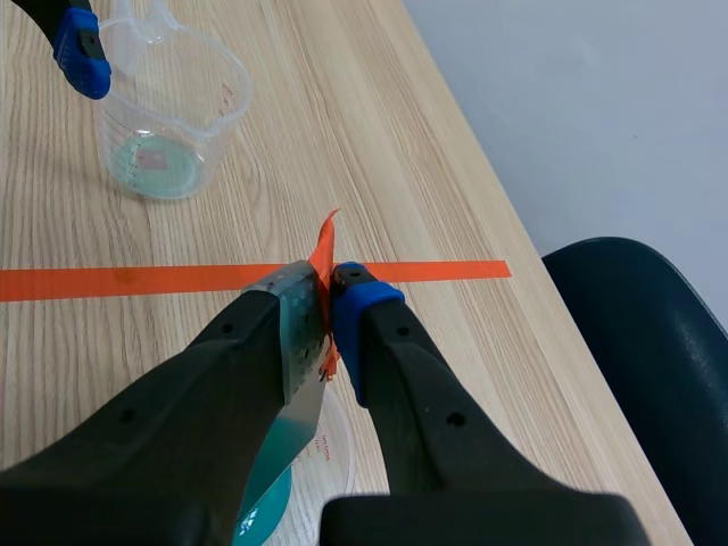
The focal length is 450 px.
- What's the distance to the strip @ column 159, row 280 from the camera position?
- The estimated depth of the strip @ column 159, row 280 from the camera is 28.2cm.
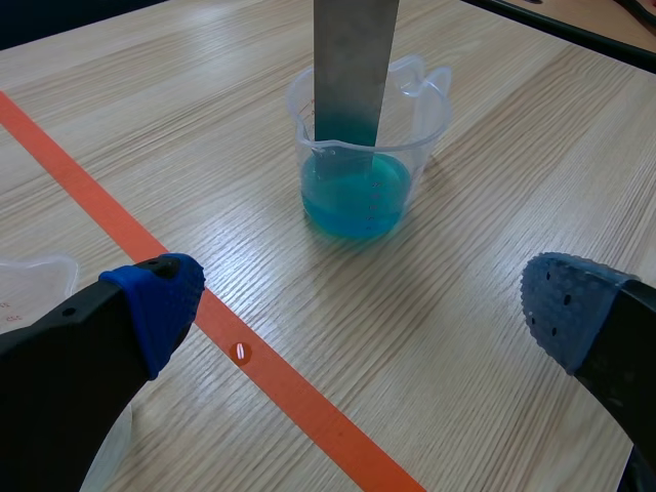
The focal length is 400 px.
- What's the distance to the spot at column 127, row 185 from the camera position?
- The estimated depth of the spot at column 127, row 185 from the camera is 29.6cm.
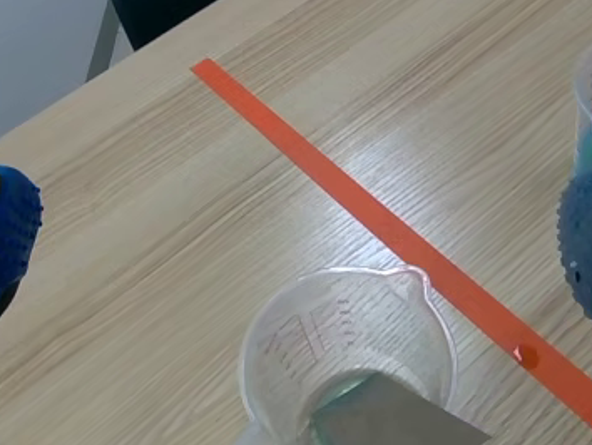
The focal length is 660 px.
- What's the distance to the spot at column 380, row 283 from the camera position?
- The estimated depth of the spot at column 380, row 283 from the camera is 31.4cm.
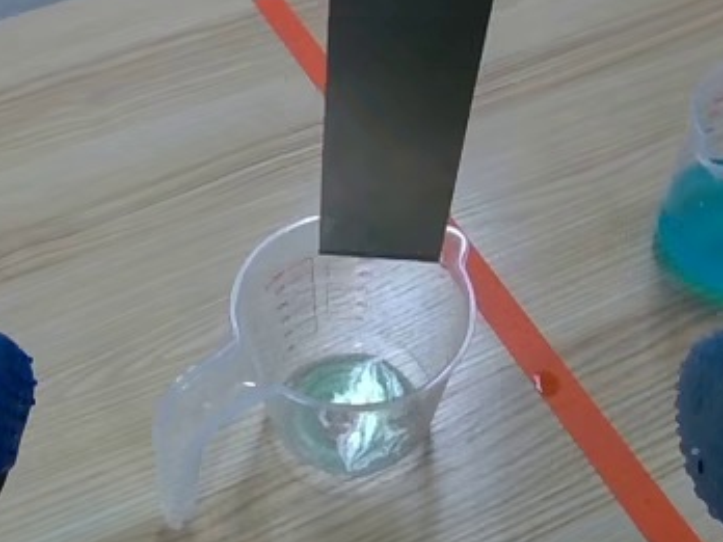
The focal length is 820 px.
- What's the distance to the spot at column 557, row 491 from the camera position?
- The estimated depth of the spot at column 557, row 491 from the camera is 35.9cm.
